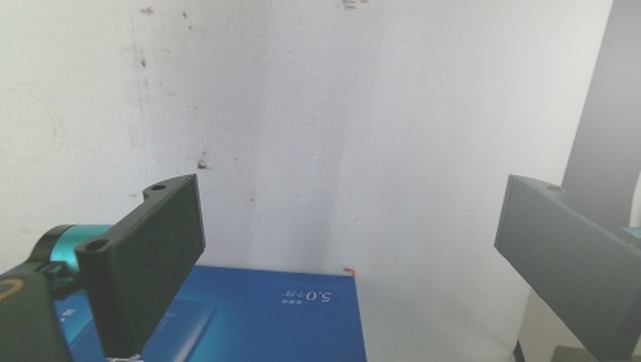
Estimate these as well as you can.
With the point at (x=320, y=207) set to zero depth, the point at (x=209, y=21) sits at -3.3 centimetres.
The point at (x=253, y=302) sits 21.2 centimetres from the camera.
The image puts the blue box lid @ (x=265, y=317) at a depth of 19.9 centimetres.
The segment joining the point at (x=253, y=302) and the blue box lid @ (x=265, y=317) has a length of 1.7 centimetres.
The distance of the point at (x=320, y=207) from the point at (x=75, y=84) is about 18.5 centimetres.
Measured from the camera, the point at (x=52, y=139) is 22.5 centimetres away.
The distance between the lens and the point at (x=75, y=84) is 21.5 centimetres.
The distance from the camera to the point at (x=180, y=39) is 20.7 centimetres.
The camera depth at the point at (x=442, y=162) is 22.9 centimetres.
